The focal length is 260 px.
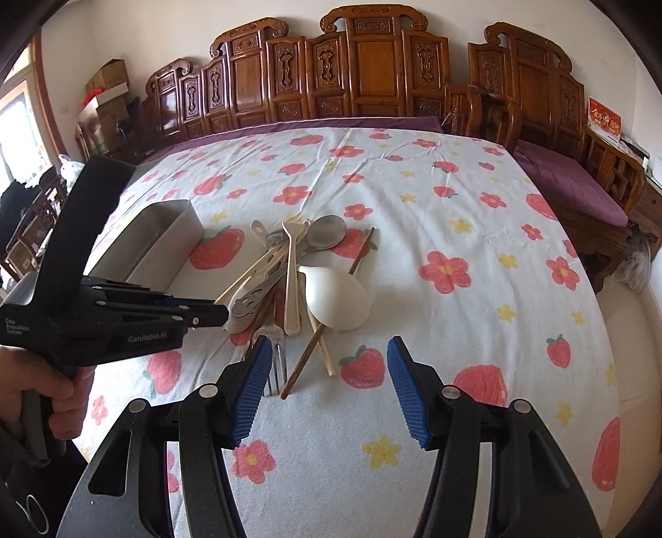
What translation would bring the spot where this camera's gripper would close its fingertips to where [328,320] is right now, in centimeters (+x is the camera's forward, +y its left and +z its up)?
(7.2, 0.2, 0.4)

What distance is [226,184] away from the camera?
42.8cm

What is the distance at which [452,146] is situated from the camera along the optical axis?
455 mm

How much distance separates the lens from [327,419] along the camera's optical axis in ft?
0.529

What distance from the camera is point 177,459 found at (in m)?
0.139

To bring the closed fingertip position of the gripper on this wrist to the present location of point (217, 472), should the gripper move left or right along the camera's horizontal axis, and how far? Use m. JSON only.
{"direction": "left", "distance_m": 0.027}

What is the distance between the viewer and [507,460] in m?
0.042

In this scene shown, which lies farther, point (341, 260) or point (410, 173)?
point (410, 173)

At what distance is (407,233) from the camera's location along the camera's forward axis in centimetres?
27.9

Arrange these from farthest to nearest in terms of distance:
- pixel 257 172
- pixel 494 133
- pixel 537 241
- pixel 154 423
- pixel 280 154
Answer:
pixel 494 133 > pixel 280 154 > pixel 257 172 > pixel 537 241 > pixel 154 423

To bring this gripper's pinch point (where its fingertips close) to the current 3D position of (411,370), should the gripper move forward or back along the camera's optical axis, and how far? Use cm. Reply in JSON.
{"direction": "back", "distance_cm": 3.9}

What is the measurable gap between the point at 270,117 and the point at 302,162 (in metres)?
1.009

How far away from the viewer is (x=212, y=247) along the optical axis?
0.997 ft

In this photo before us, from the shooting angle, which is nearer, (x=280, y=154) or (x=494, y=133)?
(x=280, y=154)

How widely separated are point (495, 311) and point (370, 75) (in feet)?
3.989

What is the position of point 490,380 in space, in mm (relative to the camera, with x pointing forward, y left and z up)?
(160, -126, -79)

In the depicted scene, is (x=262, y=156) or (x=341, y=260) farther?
(x=262, y=156)

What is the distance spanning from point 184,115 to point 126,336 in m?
1.830

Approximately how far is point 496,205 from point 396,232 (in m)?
0.177

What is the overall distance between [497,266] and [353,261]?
0.517ft

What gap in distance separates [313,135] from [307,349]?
54.6cm

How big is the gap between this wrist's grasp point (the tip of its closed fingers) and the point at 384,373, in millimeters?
73

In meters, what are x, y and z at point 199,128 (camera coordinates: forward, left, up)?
(1.278, 0.839, 0.973)

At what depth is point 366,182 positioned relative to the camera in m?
0.364

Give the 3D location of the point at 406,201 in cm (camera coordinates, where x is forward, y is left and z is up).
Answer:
(32.1, -10.3, 10.4)

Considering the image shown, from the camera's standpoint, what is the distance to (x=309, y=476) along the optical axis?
13.4cm

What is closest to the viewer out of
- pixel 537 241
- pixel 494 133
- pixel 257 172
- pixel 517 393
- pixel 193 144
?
pixel 517 393
